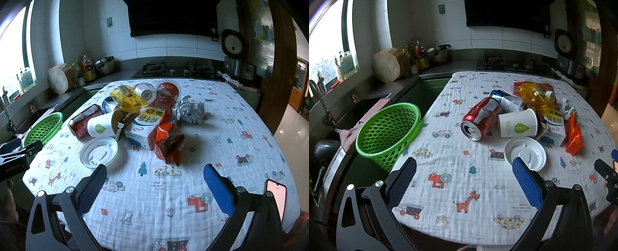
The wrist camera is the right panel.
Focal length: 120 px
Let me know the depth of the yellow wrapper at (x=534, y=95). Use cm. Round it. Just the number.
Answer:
24
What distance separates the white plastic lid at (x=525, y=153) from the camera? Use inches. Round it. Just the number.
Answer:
9
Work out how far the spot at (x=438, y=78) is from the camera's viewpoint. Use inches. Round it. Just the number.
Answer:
33
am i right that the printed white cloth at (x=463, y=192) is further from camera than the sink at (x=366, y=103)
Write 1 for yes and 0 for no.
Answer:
0
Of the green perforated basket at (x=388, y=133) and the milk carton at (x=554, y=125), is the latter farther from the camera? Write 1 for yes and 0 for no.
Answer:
0
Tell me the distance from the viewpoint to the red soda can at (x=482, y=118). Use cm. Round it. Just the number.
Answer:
25
